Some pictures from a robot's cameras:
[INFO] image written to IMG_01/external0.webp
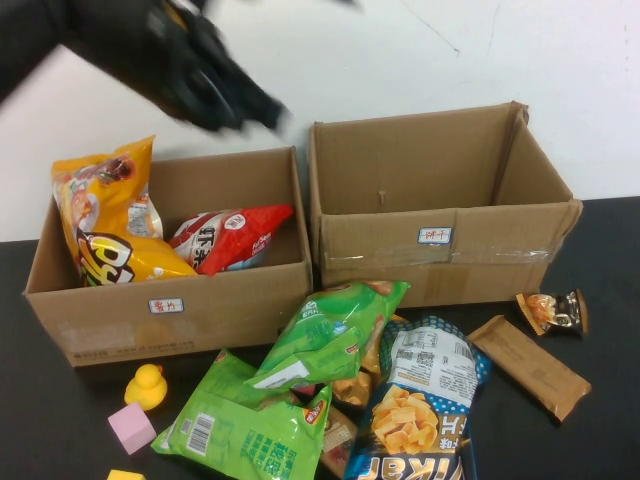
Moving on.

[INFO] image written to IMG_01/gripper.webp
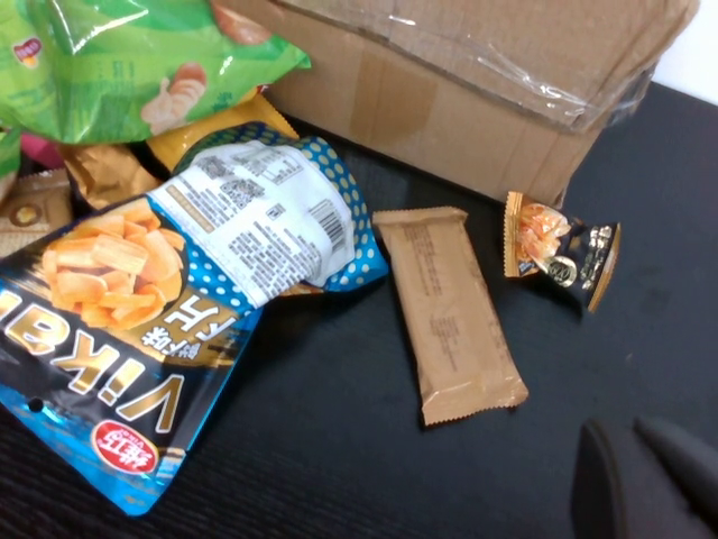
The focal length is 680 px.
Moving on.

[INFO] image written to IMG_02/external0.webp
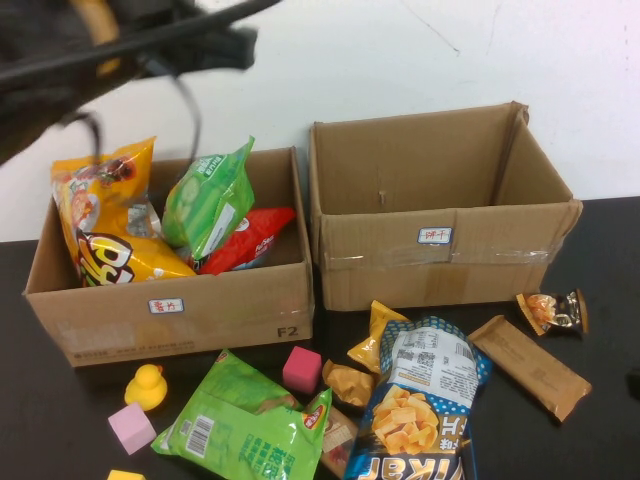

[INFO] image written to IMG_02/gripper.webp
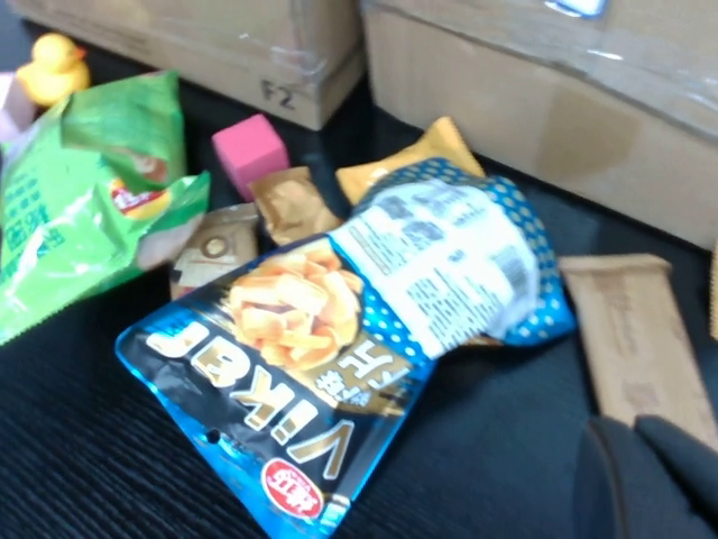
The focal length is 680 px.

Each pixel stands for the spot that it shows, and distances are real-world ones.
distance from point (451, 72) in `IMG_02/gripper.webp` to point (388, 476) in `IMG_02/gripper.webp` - 0.251 metres
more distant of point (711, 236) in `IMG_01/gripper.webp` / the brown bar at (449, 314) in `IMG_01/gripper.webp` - point (711, 236) in `IMG_01/gripper.webp`
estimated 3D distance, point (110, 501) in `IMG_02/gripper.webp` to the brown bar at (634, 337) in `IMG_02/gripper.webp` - 0.298 metres
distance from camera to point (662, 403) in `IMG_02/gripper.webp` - 0.362 metres
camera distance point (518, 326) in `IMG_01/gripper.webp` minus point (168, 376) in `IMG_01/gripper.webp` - 0.080 metres
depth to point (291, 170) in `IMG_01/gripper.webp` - 0.403 metres
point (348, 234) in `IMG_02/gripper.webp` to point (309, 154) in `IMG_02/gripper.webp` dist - 0.136 metres
